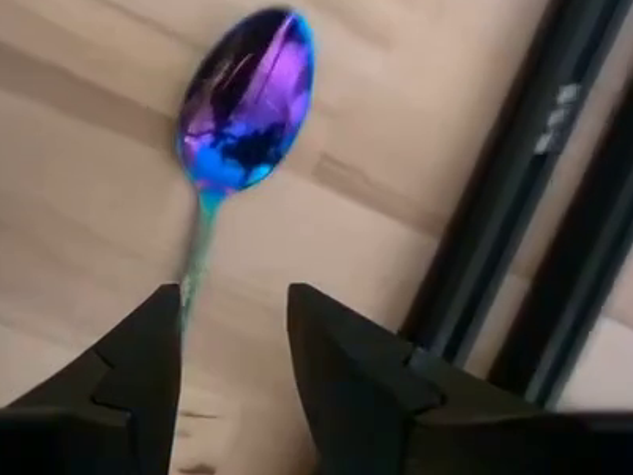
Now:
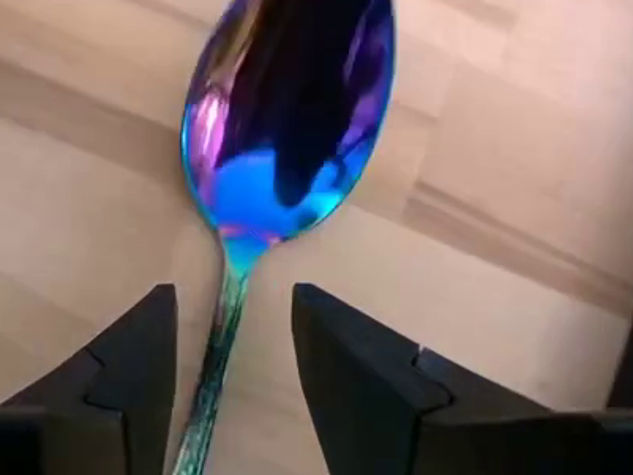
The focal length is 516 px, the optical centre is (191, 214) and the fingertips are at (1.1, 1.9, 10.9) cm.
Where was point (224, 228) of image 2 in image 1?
[200, 184]
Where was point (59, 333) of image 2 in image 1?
[98, 252]
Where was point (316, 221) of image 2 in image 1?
[258, 182]
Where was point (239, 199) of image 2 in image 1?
[212, 168]
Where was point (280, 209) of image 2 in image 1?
[237, 174]
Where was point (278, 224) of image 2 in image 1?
[235, 183]
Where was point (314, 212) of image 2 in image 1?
[258, 176]
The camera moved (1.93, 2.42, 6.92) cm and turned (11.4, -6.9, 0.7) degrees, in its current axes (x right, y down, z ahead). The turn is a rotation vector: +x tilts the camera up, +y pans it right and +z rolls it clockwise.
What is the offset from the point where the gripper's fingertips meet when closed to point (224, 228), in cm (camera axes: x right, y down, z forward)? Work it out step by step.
Match in image 1: (200, 184)
Lens distortion: small
With the camera's turn undone = (200, 184) rotated by (-11.4, 6.9, -0.7) degrees = (263, 287)
Parallax in y = 287 - 228 = 59 px
Pixels from centre = 287 - 214 = 73 px
Depth = (focal length · move down - pixels from centre · move ahead) / parallax = (516 · 2.42 - 73 · 6.92) / 59 = (1248.72 - 505.16) / 59 = 743.56 / 59 = 12.6 cm
Right of the camera = (x - centre x) · depth / focal length = (224 - 191) · 12.6 / 516 = 0.8 cm
Down from the camera = (y - centre y) · depth / focal length = (228 - 214) · 12.6 / 516 = 0.3 cm
Offset = (right, down, depth) - fingertips = (0.8, 0.3, 12.6) - (1.1, 1.9, 10.9) = (-0.3, -1.6, 1.7) cm
Between the fingers? no
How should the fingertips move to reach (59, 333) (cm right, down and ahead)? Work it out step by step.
Match in image 1: (98, 252)
Lens distortion: small
With the camera's turn undone = (98, 252) rotated by (-11.4, 6.9, -0.7) degrees = (160, 358)
Parallax in x = 160 - 59 = 101 px
Pixels from centre = 160 - 191 = -31 px
Depth = (focal length · move right - pixels from centre · move ahead) / parallax = (516 · 1.93 - (-31) · 6.92) / 101 = (995.88 - (-214.52)) / 101 = 1210.4 / 101 = 12.0 cm
Right of the camera = (x - centre x) · depth / focal length = (59 - 191) · 12.0 / 516 = -3.1 cm
Down from the camera = (y - centre y) · depth / focal length = (333 - 214) · 12.0 / 516 = 2.8 cm
Offset = (right, down, depth) - fingertips = (-3.1, 2.8, 12.0) - (1.1, 1.9, 10.9) = (-4.2, 0.9, 1.1) cm
Between the fingers? maybe
